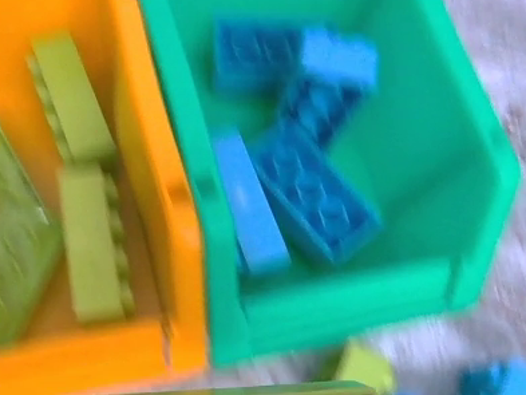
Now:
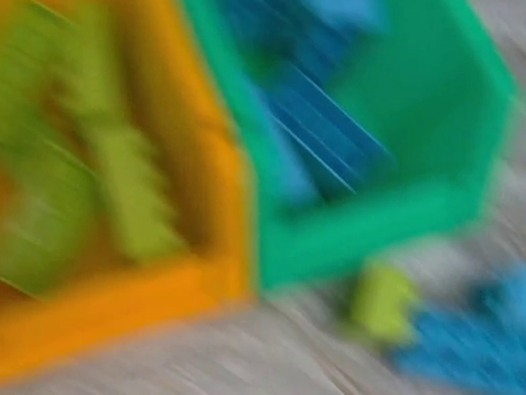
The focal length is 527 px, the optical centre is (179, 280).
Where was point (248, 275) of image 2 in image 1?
[203, 346]
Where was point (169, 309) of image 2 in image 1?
[113, 375]
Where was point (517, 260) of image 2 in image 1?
[520, 350]
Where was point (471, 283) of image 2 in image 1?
[465, 371]
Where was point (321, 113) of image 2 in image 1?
[311, 172]
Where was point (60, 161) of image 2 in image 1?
[24, 202]
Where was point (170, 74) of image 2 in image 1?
[136, 123]
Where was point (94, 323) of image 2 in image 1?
[28, 383]
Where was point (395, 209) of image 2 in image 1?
[376, 287]
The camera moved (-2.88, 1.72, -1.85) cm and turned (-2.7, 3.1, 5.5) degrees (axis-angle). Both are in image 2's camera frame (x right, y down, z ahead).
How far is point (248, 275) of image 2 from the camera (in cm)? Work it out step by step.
Same point in image 1: (203, 346)
Lens distortion: small
Without the rotation = (203, 346) rotated by (2.7, -3.1, -5.5) degrees = (179, 320)
Shift in x = 179 - 248 = -69 px
Pixels from centre = 179 - 179 = 0 px
Depth = (focal length · move right - pixels from centre · move ahead) / shift = (527 · (-2.88) - 0 · (-1.85)) / (-69) = (-1517.76 - 0) / (-69) = -1517.76 / (-69) = 22.0 cm
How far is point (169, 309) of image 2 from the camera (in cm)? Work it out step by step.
Same point in image 1: (113, 375)
Lens distortion: small
Without the rotation = (113, 375) rotated by (2.7, -3.1, -5.5) degrees = (93, 357)
Shift in x = 93 - 169 = -76 px
Pixels from centre = 93 - 179 = -86 px
Depth = (focal length · move right - pixels from centre · move ahead) / shift = (527 · (-2.88) - (-86) · (-1.85)) / (-76) = (-1517.76 - 159.1) / (-76) = -1676.86 / (-76) = 22.1 cm
